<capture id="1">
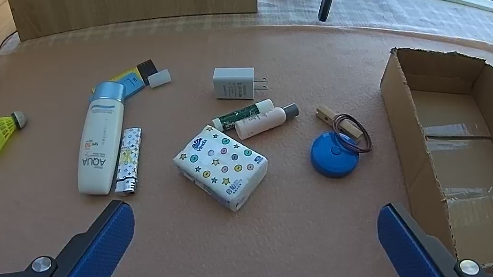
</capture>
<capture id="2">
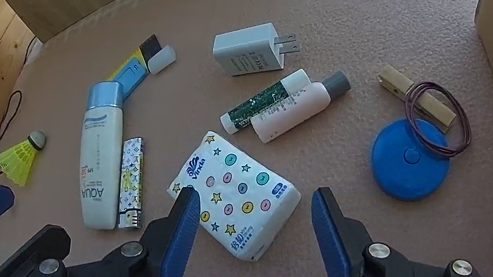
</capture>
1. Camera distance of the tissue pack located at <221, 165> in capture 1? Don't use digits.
Twenty-six centimetres.
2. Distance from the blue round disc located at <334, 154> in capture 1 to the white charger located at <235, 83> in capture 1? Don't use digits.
Fourteen centimetres.
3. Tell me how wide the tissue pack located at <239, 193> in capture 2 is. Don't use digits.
Five centimetres.
